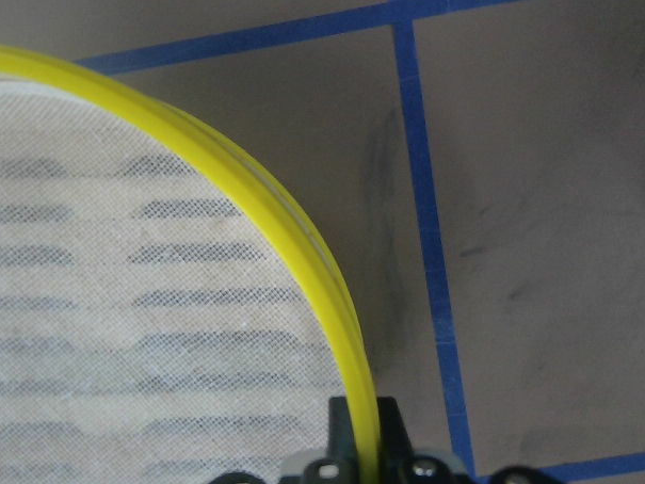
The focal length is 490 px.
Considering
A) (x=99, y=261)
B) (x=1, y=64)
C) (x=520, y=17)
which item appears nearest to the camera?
(x=1, y=64)

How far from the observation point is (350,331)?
0.424 feet

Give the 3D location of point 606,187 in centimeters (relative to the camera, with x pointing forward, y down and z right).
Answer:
(23.3, -2.6, 13.5)

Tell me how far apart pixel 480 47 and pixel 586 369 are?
16.5cm

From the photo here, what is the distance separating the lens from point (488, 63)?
23.0 cm

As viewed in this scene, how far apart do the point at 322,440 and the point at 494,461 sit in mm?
124

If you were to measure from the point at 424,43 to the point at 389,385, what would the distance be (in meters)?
0.17

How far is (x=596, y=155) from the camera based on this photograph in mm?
232

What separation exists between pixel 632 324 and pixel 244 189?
8.37 inches

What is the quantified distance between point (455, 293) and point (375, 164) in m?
0.07

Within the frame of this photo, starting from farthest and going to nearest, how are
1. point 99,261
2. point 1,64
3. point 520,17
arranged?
point 520,17 > point 99,261 > point 1,64

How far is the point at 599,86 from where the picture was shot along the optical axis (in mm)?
229

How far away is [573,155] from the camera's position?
0.23 metres

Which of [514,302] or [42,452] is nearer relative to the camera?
[42,452]

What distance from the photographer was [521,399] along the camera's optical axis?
0.800 feet

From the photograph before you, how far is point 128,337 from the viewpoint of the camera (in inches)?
6.80

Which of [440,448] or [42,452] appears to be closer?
[42,452]

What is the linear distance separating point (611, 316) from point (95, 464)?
235 mm

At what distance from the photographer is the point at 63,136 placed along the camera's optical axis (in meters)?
0.16

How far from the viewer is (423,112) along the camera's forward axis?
0.766 ft

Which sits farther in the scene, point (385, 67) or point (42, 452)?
point (385, 67)

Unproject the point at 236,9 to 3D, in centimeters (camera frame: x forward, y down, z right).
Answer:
(23.3, -11.0, -4.1)

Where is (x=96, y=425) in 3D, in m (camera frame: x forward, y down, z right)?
(0.176, 0.066, -0.081)
